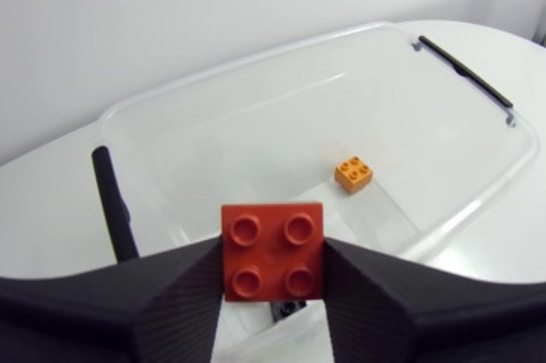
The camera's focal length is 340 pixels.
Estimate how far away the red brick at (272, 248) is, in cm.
10.6
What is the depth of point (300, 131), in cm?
32.1
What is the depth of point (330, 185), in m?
0.39
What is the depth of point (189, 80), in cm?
23.7
